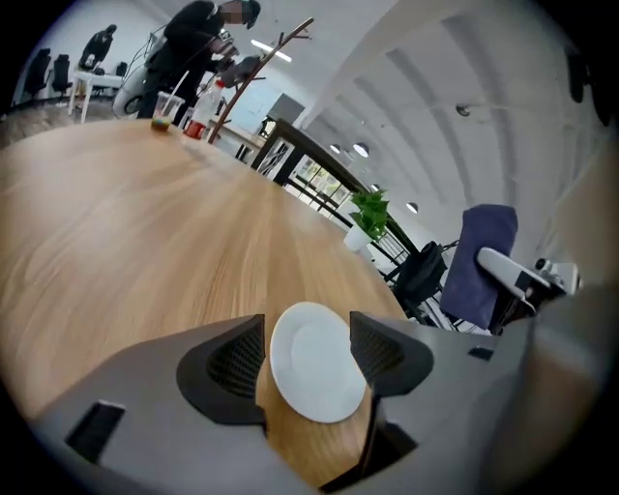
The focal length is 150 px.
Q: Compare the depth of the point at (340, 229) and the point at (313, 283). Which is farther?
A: The point at (340, 229), I'd say.
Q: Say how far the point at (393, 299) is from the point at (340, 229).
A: I'd say 426 mm.
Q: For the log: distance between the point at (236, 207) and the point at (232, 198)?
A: Around 34 mm.
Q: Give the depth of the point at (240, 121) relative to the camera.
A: 3455 mm.
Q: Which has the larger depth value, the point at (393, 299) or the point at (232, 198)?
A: I think the point at (393, 299).
